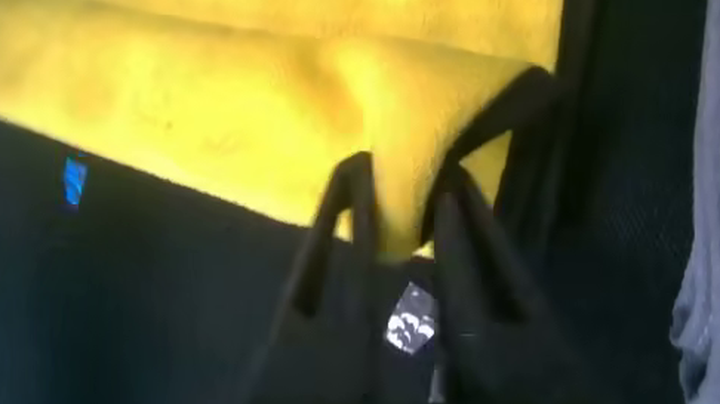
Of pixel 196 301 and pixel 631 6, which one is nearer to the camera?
pixel 631 6

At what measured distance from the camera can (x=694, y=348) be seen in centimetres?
13.7

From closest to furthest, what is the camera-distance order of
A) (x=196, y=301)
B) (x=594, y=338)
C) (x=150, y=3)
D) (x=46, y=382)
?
(x=594, y=338)
(x=150, y=3)
(x=196, y=301)
(x=46, y=382)

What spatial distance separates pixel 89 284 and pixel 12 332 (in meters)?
0.09

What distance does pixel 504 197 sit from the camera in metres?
0.17

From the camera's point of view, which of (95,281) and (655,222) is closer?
(655,222)

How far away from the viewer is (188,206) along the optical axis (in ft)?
0.77

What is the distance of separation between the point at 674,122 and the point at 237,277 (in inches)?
7.26

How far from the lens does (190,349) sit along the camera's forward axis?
0.25 meters

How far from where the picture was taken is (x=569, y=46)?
0.495ft

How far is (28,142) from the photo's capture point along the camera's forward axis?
0.28 m

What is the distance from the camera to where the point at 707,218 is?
134 mm

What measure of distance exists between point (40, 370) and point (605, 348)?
13.06 inches

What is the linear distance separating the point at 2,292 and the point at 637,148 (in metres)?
0.37

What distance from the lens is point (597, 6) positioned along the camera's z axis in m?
0.15

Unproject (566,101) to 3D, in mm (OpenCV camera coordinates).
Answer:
(67, -33, 155)

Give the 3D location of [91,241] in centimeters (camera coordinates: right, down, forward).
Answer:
(-15.1, 2.2, 26.9)

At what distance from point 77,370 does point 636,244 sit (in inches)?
12.26

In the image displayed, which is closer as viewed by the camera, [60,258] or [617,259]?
[617,259]

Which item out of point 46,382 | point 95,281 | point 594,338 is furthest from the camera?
point 46,382

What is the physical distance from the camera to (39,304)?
29.9cm

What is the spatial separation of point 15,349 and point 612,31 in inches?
15.12

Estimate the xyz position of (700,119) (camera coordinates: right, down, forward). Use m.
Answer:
(0.098, -0.024, 0.137)
